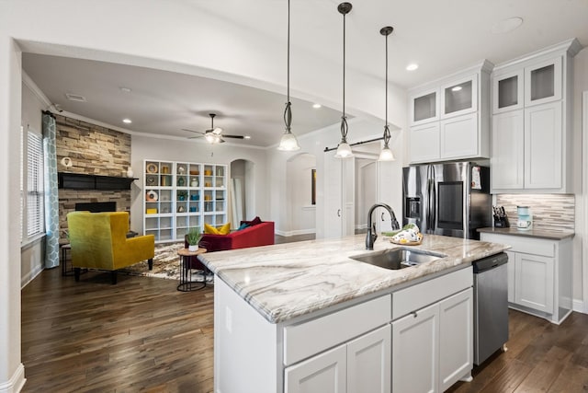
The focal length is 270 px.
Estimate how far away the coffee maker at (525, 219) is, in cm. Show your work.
Endpoints: (524, 206), (524, 230)
Actual size ≈ 28.9 cm
Apparent size = 230 - 206 = 24 px
Depth = focal length · actual size / apparent size = 270 · 28.9 / 24 = 325.1 cm
